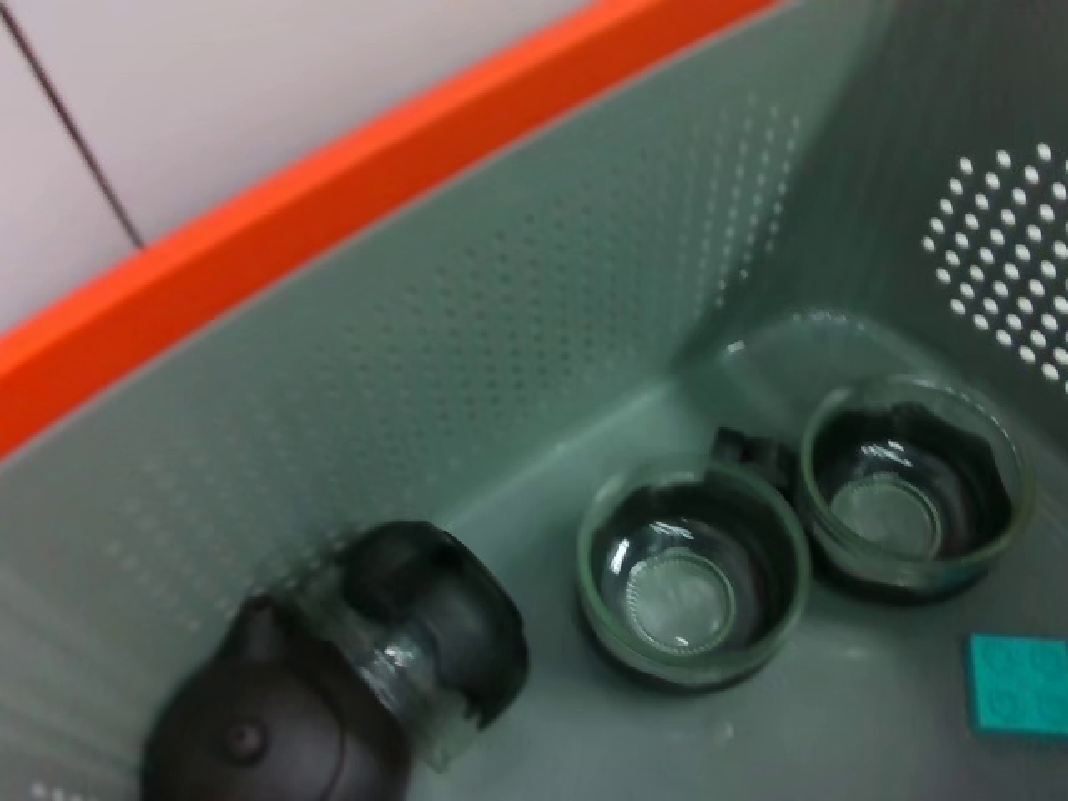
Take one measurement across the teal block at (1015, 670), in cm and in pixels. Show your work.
Actual span ≈ 3.2 cm
Opposite edges: (1015, 636), (1015, 735)
Apparent span = 735 - 636 = 99 px
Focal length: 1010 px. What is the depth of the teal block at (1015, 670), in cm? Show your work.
Distance from the camera = focal length · actual span / apparent span = 1010 · 3.2 / 99 = 32.6 cm
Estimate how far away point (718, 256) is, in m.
0.367
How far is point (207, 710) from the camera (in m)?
0.309
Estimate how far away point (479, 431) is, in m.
0.359
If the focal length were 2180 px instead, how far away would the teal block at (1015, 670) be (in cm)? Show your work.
Distance from the camera = focal length · actual span / apparent span = 2180 · 3.2 / 99 = 70.5 cm
